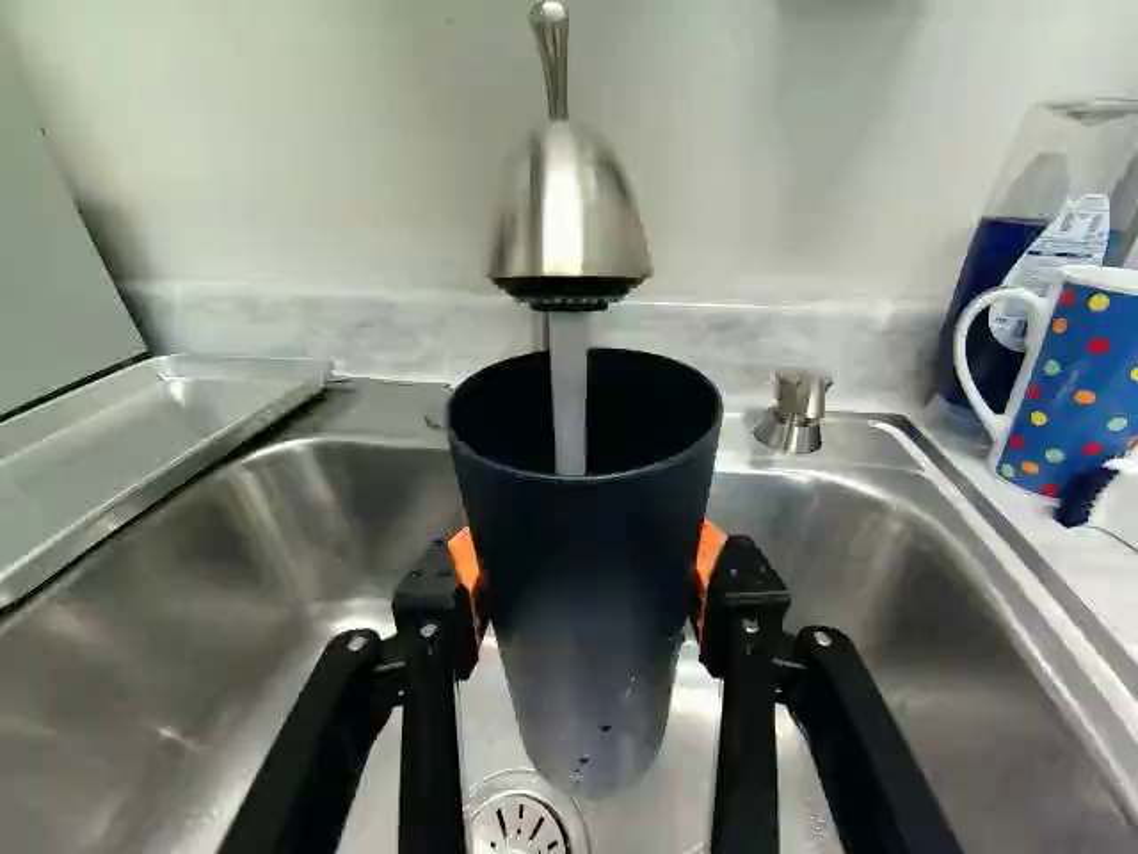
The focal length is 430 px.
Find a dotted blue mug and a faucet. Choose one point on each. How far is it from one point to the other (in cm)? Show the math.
Dotted blue mug: pixel (1069, 418), depth ≈ 26.3 cm
Faucet: pixel (788, 427), depth ≈ 35.0 cm
Offset in the image plane ≈ 14.3 cm
Depth offset = 35.0 - 26.3 = 8.7 cm
Distance = sqrt(offset in the image plane^2 + depth offset^2) = sqrt(14.3^2 + 8.7^2) = 16.7 cm
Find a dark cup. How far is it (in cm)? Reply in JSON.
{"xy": [587, 555], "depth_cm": 9.7}
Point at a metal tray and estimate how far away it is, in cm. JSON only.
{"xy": [112, 445], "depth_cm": 36.7}
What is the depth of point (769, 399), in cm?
42.9
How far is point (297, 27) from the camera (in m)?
0.342
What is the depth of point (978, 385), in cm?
32.3
